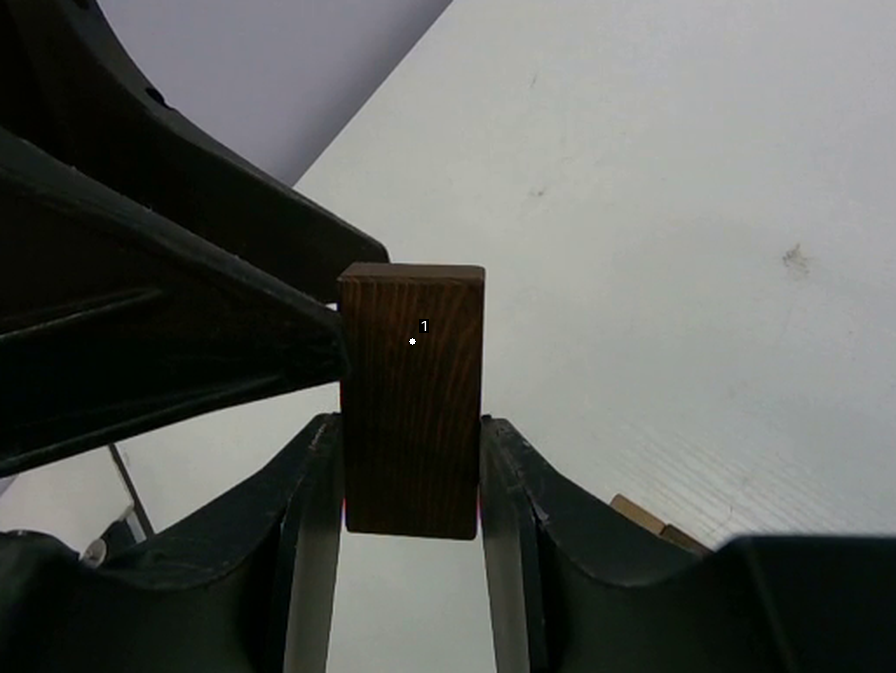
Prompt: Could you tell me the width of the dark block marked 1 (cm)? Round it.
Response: 3 cm

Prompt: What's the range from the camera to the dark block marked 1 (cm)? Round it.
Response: 14 cm

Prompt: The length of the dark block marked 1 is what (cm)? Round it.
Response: 6 cm

